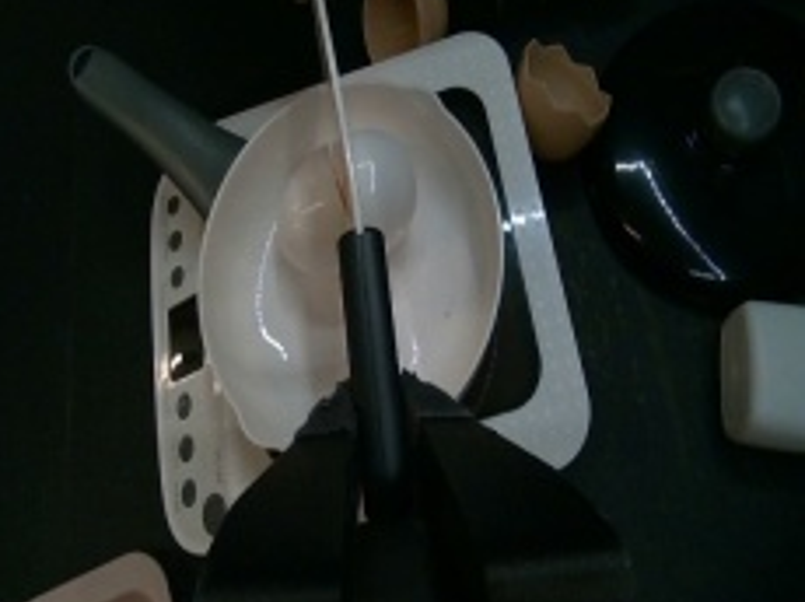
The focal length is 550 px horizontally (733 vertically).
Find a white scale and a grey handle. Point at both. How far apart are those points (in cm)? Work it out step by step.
White scale: pixel (208, 463), depth ≈ 25.0 cm
Grey handle: pixel (190, 148), depth ≈ 24.9 cm
Offset in the image plane ≈ 10.8 cm
Depth offset = 25.0 − 24.9 = 0.1 cm
Total distance = √(offset in the image plane² + depth offset²) = √(10.8² + 0.1²) = 10.8 cm
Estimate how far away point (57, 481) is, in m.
0.30
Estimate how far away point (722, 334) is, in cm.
23.9
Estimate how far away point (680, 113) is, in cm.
25.8
